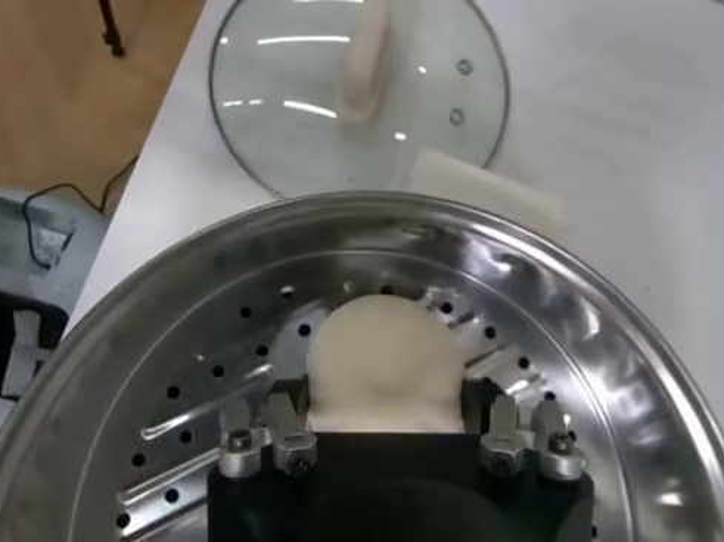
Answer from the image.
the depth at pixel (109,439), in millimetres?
About 236 mm
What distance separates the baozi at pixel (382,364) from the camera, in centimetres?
About 22.6 cm
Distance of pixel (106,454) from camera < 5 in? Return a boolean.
False
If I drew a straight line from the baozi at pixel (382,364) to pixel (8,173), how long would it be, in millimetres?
About 1356 mm
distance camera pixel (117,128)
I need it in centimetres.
About 124.3 cm
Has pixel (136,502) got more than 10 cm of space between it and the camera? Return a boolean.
True
